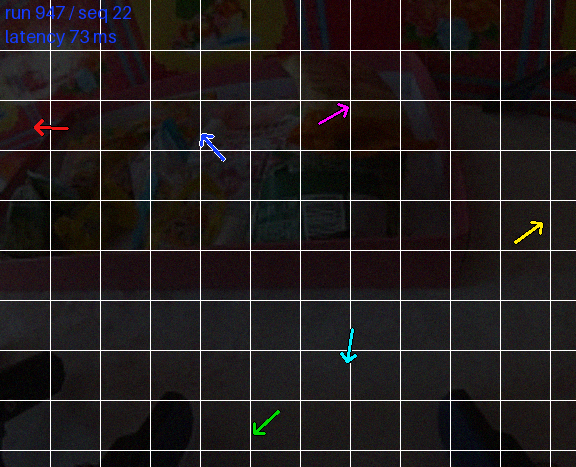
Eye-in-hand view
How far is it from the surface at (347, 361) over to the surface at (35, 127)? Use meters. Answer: Roughly 0.394 meters.
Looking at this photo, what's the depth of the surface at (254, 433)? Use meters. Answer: Estimated at 0.114 meters.
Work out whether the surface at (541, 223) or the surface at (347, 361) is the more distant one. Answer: My answer is the surface at (541, 223).
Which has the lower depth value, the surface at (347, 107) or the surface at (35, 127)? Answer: That's the surface at (347, 107).
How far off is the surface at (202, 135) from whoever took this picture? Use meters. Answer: Roughly 0.188 meters from the viewpoint.
